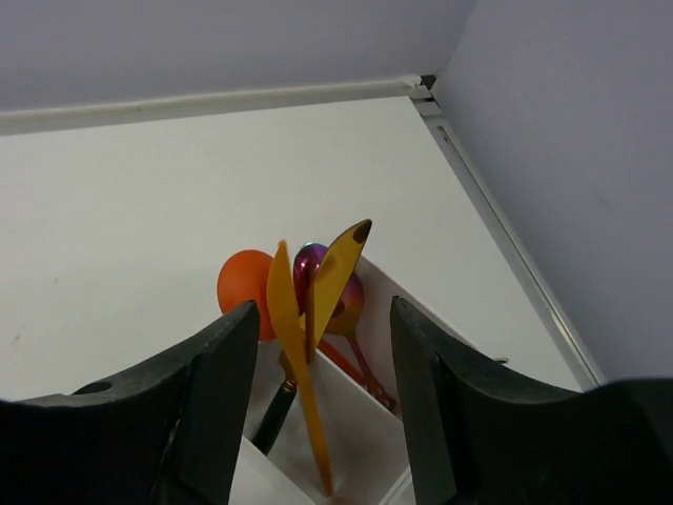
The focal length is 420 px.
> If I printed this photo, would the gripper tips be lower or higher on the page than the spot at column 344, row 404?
In the photo, the gripper tips appear higher than the spot at column 344, row 404.
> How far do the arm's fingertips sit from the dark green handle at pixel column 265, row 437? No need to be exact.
12 centimeters, roughly.
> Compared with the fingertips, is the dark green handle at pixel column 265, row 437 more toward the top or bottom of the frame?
The dark green handle at pixel column 265, row 437 is nearer the bottom of the frame than the fingertips.
